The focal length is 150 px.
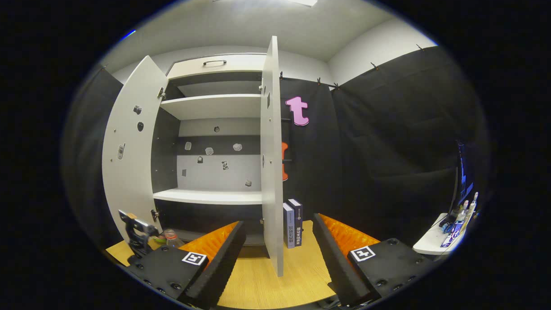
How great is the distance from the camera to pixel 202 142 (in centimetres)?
77.0

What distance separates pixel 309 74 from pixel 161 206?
7.686 feet

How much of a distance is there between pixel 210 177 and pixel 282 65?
6.319 feet

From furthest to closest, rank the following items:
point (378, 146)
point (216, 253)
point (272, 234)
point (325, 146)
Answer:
point (325, 146) → point (378, 146) → point (272, 234) → point (216, 253)

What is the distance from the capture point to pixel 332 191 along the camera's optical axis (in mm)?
1075

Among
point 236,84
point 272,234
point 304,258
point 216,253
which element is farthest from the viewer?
point 236,84

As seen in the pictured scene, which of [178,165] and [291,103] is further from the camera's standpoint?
[291,103]

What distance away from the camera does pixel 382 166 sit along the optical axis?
800 millimetres

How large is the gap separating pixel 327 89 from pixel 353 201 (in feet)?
3.98

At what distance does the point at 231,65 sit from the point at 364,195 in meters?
1.27

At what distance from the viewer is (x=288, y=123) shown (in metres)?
1.10

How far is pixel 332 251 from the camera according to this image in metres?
0.07

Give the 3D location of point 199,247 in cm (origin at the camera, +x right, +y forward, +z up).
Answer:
(-6.1, 8.1, -8.3)

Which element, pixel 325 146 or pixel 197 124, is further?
pixel 325 146

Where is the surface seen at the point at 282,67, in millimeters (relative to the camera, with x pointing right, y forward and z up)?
(95, 1698, 1411)

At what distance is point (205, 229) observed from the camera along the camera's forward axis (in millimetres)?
579

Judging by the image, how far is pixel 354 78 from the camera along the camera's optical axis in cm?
103.1

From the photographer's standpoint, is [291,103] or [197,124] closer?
[197,124]

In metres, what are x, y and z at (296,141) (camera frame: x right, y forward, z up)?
(0.160, 1.085, 0.121)

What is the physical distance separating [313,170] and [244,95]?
0.80 metres

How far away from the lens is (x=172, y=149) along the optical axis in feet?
2.21

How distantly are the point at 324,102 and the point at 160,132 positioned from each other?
4.251 ft

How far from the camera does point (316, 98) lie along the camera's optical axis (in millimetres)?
1203
